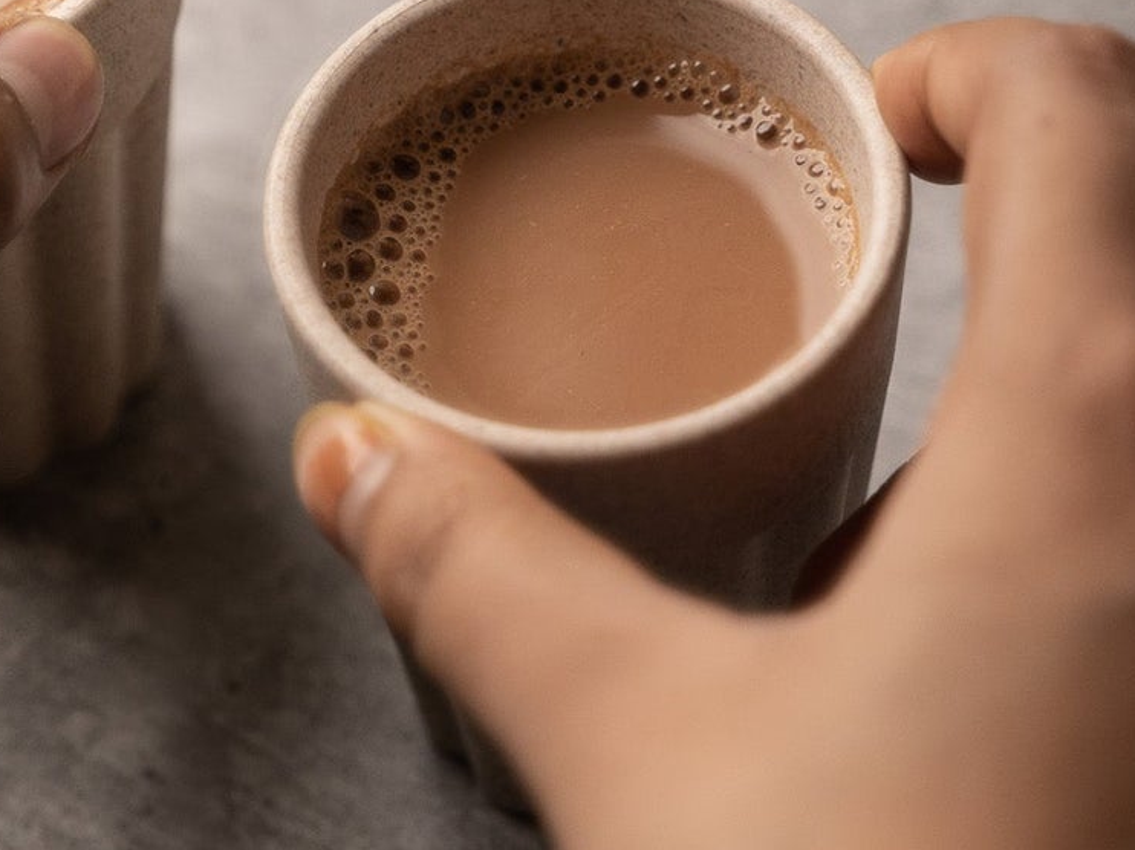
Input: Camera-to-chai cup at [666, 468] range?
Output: The distance from the camera to the chai cup at [666, 468] comes out to 38.8 cm.
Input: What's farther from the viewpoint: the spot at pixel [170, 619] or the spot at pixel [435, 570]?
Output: Measured from the camera, the farther of the spot at pixel [170, 619] and the spot at pixel [435, 570] is the spot at pixel [170, 619].
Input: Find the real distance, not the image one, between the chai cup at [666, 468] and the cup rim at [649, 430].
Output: Measured point to point, the chai cup at [666, 468] and the cup rim at [649, 430] are 0.4 cm apart.
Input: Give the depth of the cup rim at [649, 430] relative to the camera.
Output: Along the camera's viewing axis, the cup rim at [649, 430] is 38.8 cm out.
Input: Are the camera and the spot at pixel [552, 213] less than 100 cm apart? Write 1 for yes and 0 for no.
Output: 1
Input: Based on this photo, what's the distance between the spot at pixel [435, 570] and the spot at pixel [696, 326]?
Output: The distance of the spot at pixel [435, 570] from the spot at pixel [696, 326] is about 6.6 cm.
